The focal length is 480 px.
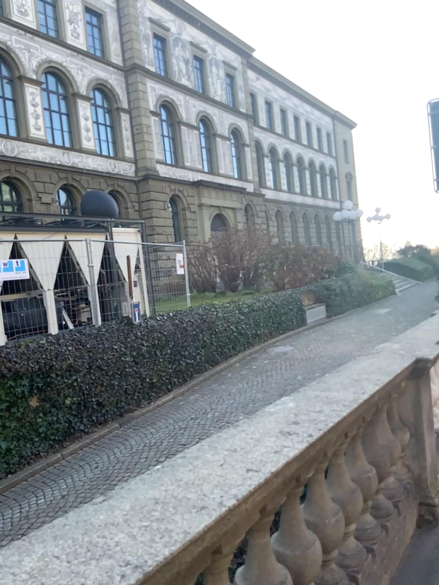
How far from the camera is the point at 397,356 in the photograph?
2.79 meters

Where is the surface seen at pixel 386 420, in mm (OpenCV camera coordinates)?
(951, 762, 2721)

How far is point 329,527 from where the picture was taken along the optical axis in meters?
1.92

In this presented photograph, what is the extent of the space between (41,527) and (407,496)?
104 inches

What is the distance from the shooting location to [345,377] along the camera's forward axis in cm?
234

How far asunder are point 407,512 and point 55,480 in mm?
2265

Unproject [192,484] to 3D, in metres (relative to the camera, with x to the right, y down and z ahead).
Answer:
(-0.07, 0.49, 1.18)

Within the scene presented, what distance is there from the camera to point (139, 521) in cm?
101

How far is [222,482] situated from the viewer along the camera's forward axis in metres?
1.20

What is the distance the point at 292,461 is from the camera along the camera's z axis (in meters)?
1.38

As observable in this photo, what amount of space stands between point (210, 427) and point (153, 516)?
2.09ft

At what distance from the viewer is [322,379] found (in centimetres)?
233

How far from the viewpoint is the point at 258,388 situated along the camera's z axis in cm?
225

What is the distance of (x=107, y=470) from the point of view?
1.31m

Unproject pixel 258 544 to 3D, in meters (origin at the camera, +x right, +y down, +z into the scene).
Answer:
(0.13, 0.83, 1.55)
